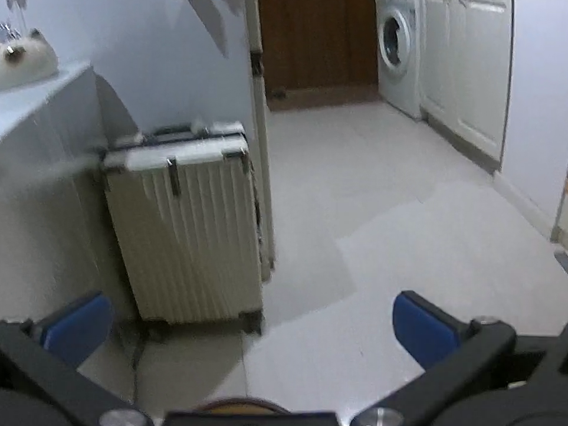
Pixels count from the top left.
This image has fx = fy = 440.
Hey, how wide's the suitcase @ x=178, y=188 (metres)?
0.344 m
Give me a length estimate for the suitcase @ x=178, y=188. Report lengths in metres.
0.524 m
